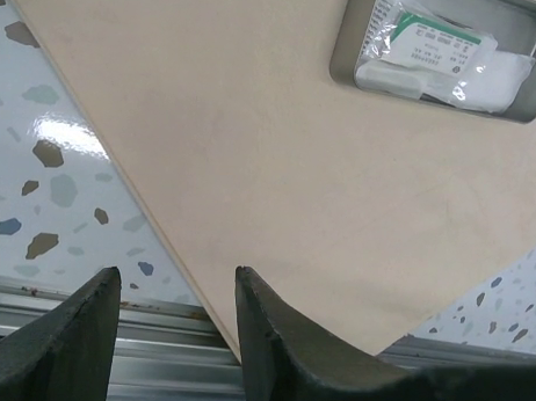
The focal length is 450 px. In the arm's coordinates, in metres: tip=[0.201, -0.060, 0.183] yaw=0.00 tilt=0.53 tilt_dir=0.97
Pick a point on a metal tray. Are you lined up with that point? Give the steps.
Metal tray: pixel (529, 28)
Going straight down, the gripper lands at: (106, 134)
Error right in the image ≈ 0.357 m
Error up in the image ≈ 0.063 m
Image right, in the arm's axes = (cos(yaw), sin(yaw)) = (cos(0.00), sin(0.00)) = (1.000, 0.000)
Image up, in the arm's axes = (-sin(yaw), cos(yaw)) = (0.000, 1.000)
Move = error right × image right + error up × image up = 0.357 × (1.000, 0.000) + 0.063 × (0.000, 1.000) = (0.357, 0.063) m
New position = tip + move = (0.201, -0.060) + (0.357, 0.063) = (0.558, 0.003) m
Length of the move = √(0.357² + 0.063²) = 0.363 m
Lined up (within 0.02 m)? 0.363 ≥ 0.02, so no
